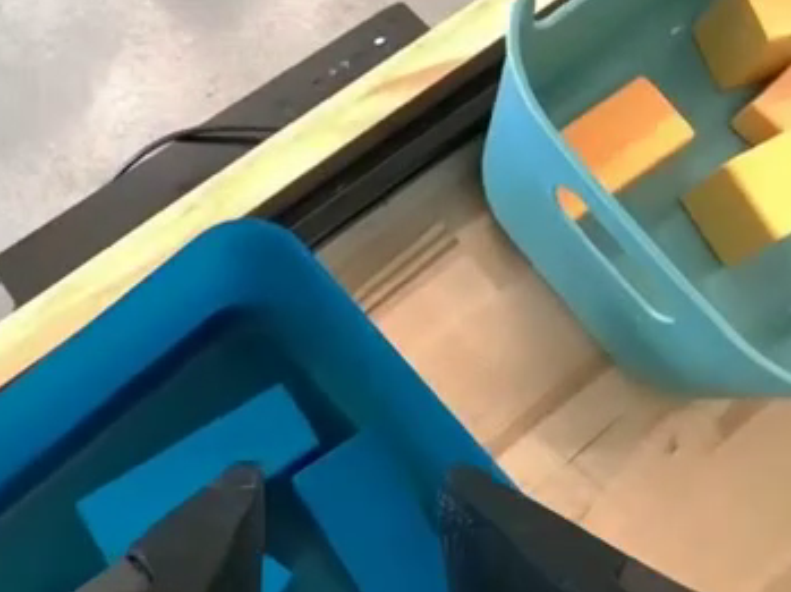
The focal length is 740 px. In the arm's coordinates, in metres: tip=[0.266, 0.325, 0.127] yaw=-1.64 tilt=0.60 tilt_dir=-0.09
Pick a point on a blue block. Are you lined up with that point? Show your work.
Blue block: at (354, 491)
Going straight down, the gripper lands at: (328, 530)
Gap right in the picture ≈ 0.007 m
Gap up in the picture ≈ 0.012 m
Picture right, in the arm's axes = (cos(yaw), sin(yaw)) = (cos(-1.64), sin(-1.64)) = (-0.069, -0.998)
Picture up, in the arm's axes = (-sin(yaw), cos(yaw)) = (0.998, -0.069)
Move = gap right × picture right + gap up × picture up = 0.007 × (-0.069, -0.998) + 0.012 × (0.998, -0.069) = (0.011, -0.008) m
Goal = tip + move = (0.266, 0.325) + (0.011, -0.008) = (0.277, 0.317) m
Distance to move = √(0.011² + (-0.008)²) = 0.014 m
Lined up (within 0.02 m)? 0.014 < 0.02, so yes
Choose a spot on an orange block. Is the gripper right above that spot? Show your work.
Orange block: at (633, 130)
Going straight down, the gripper lands at: (328, 530)
Gap right in the picture ≈ 0.108 m
Gap up in the picture ≈ 0.137 m
Picture right, in the arm's axes = (cos(yaw), sin(yaw)) = (cos(-1.64), sin(-1.64)) = (-0.069, -0.998)
Picture up, in the arm's axes = (-sin(yaw), cos(yaw)) = (0.998, -0.069)
Move = gap right × picture right + gap up × picture up = 0.108 × (-0.069, -0.998) + 0.137 × (0.998, -0.069) = (0.129, -0.117) m
Goal = tip + move = (0.266, 0.325) + (0.129, -0.117) = (0.395, 0.208) m
Distance to move = √(0.129² + (-0.117)²) = 0.174 m
Lined up (within 0.02 m)? 0.174 ≥ 0.02, so no
